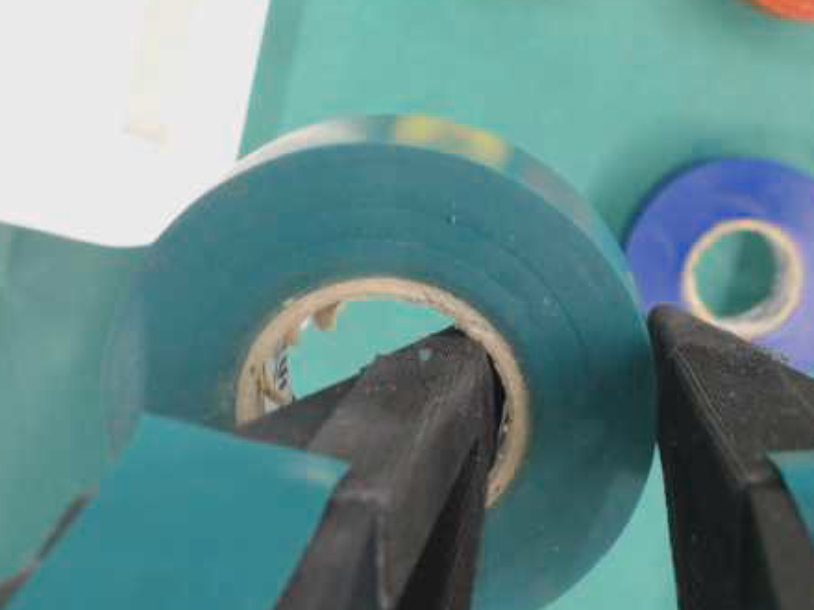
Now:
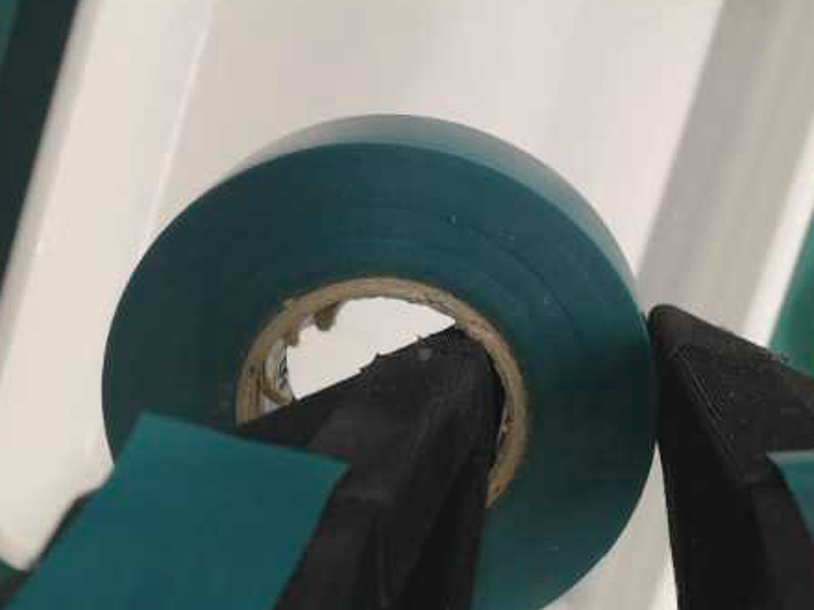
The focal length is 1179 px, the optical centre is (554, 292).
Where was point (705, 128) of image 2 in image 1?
out of view
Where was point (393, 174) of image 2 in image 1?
moved
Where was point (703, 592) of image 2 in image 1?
on the gripper
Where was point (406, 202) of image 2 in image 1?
moved
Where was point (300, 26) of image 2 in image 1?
out of view
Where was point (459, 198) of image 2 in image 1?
moved
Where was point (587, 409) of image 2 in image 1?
moved
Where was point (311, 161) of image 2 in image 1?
moved
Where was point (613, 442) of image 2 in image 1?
moved
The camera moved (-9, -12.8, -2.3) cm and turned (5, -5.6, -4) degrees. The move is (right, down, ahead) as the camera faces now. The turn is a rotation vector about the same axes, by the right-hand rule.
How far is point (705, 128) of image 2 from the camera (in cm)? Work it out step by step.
In image 1: out of view, so can't triangulate
Estimated depth ≈ 38.6 cm
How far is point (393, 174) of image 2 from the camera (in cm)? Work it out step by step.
In image 1: it moved, so can't triangulate
Estimated depth ≈ 13.8 cm
